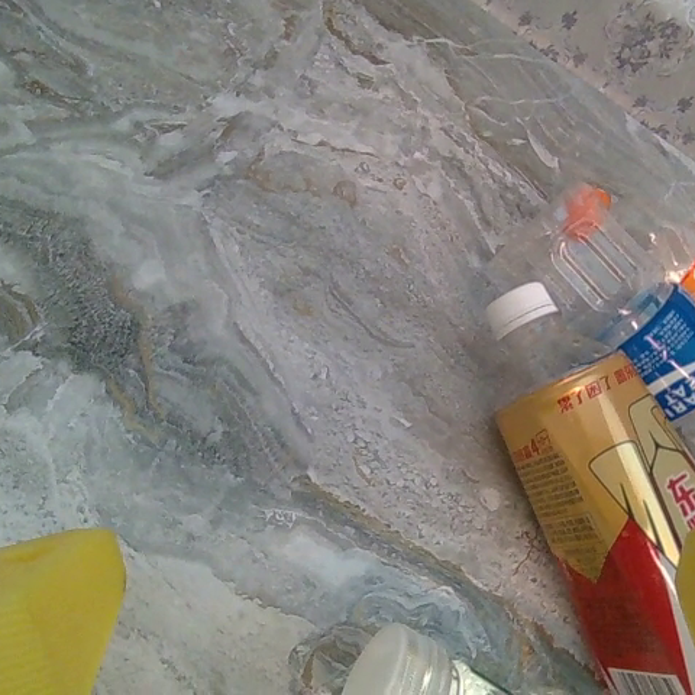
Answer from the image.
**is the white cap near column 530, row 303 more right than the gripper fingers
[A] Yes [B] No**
[A] Yes

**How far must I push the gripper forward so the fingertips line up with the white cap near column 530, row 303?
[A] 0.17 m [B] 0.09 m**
[A] 0.17 m

